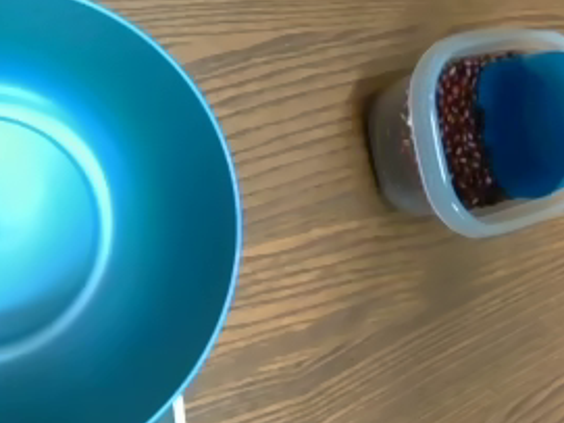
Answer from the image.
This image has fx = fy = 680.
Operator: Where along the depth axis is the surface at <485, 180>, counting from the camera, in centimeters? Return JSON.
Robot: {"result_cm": 41.4}
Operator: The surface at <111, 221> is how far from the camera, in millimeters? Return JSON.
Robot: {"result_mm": 314}
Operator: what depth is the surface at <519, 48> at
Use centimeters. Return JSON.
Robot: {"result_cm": 42.4}
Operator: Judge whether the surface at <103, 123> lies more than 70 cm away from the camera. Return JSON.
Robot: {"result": false}
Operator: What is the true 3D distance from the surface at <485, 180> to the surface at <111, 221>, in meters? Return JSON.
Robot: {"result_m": 0.228}
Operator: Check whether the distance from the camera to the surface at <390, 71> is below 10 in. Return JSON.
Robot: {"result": false}
